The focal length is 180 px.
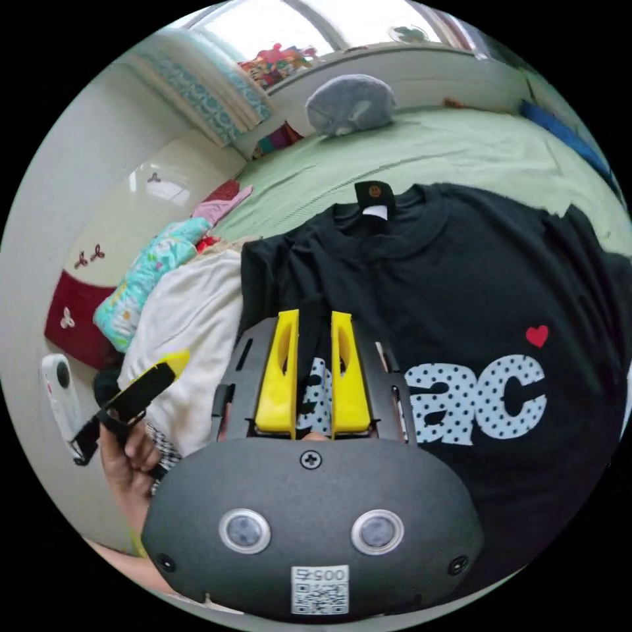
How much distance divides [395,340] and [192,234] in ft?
2.525

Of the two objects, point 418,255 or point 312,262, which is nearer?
point 418,255

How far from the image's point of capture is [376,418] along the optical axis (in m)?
0.060

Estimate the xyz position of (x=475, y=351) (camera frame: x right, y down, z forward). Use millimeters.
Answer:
(161, 32, 143)

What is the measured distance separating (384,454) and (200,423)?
25.0cm

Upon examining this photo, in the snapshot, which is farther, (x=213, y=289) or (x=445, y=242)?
(x=213, y=289)

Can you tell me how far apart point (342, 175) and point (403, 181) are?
0.192 m

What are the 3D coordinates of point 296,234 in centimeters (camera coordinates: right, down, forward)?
(-3.6, -16.3, 32.9)

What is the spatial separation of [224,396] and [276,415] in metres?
0.023

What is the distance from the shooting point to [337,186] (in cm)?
38.4

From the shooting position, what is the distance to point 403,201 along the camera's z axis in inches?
9.93

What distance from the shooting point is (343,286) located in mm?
248

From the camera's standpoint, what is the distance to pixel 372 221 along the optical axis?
0.251m

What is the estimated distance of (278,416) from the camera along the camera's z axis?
0.062m

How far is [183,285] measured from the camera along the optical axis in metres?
0.283

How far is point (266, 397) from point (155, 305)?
0.373 metres

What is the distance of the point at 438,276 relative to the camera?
19.1 cm

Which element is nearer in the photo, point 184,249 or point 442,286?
point 442,286

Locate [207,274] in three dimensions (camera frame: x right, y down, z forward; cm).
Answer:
(-18.1, -7.6, 27.5)

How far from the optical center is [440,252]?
0.650 feet

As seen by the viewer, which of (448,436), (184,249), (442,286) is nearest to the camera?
(448,436)

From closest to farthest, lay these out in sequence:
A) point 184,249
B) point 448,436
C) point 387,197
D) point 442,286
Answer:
1. point 448,436
2. point 442,286
3. point 387,197
4. point 184,249

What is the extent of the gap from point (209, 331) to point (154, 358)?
0.448 ft
